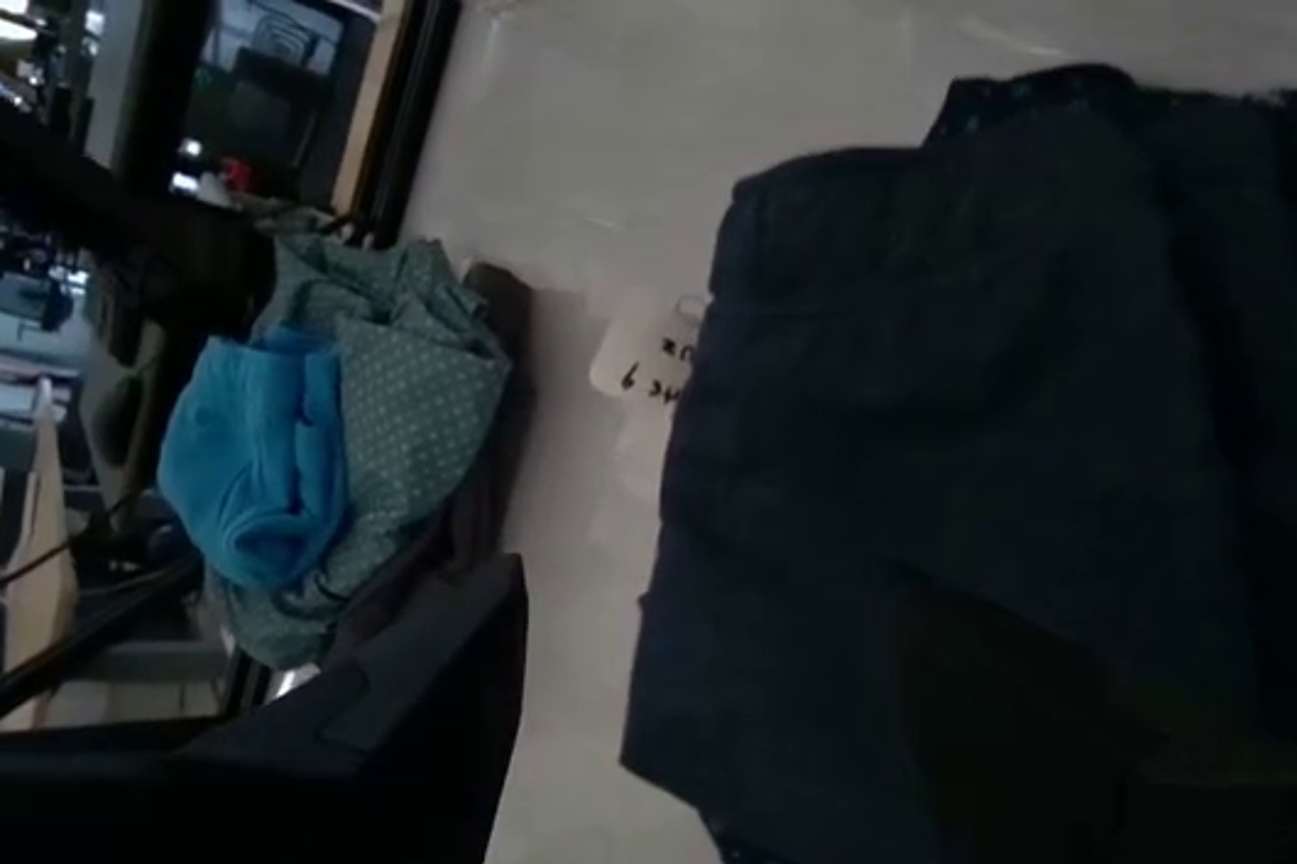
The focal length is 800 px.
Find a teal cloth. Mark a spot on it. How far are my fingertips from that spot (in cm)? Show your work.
Where the fingertips would meet: at (703, 582), depth: about 10.9 cm
Teal cloth: at (417, 358), depth: about 40.0 cm
Ahead = object depth - fingertip depth = 40.0 - 10.9 = 29.1 cm
Right of the fingertips: about -11.5 cm
Down from the fingertips: about -6.2 cm
Total distance = sqrt(ahead^2 + right^2 + down^2) = sqrt(29.1^2 + (-11.5)^2 + (-6.2)^2) = 31.9 cm
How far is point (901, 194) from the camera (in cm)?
19.5
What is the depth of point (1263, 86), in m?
0.206
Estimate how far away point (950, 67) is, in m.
0.275
